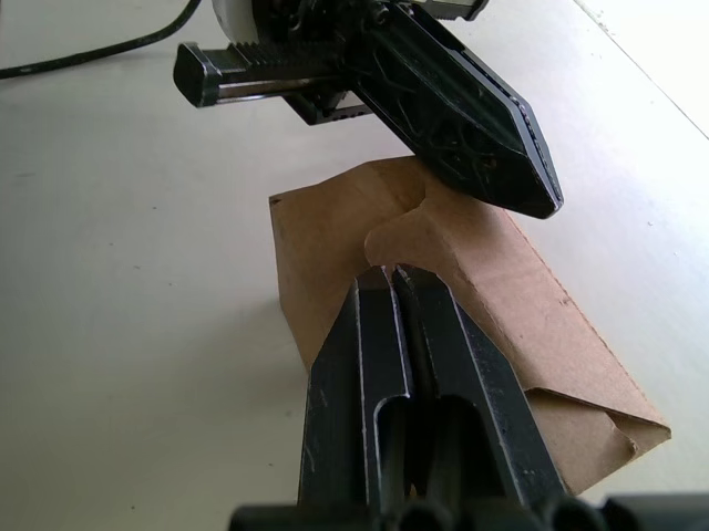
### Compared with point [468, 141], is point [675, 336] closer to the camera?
No

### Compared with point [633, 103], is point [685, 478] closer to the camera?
Yes

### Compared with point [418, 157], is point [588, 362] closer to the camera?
Yes

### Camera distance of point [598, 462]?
88 mm

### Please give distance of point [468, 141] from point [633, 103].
212 mm

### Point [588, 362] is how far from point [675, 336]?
113 mm

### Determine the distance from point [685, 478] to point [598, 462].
98 mm

